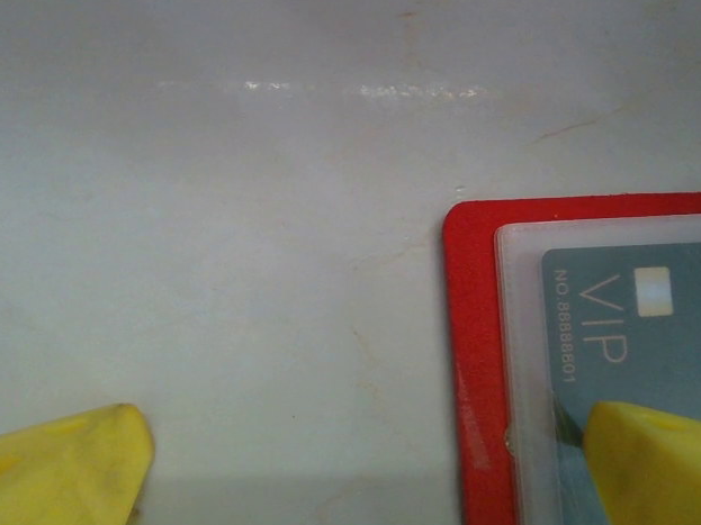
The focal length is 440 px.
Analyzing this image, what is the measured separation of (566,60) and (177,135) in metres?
0.098

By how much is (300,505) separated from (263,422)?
0.020 m

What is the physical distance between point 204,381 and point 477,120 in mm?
88

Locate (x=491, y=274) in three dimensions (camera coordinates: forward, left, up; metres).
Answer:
(0.101, -0.032, -0.003)

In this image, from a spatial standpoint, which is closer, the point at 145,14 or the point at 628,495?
the point at 628,495

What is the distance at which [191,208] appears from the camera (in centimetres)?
10.0

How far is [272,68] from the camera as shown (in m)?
0.104

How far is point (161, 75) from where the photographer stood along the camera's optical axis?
10.2 cm

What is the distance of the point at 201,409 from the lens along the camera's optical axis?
96 mm

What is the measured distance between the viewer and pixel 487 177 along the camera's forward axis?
0.349 ft

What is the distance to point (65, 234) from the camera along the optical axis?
0.097 meters

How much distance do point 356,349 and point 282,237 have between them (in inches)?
1.19

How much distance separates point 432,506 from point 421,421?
19 mm

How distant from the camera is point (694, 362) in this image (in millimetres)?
99

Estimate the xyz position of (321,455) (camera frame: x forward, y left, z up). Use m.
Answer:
(0.097, 0.006, -0.043)

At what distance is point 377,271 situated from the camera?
0.102 meters

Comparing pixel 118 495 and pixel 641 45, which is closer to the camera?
pixel 118 495

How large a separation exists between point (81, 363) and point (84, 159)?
0.045m

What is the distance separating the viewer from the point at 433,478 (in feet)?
0.323

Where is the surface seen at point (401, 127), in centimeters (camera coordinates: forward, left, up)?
(10.6, -1.2, 3.2)

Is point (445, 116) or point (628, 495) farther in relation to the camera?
point (445, 116)
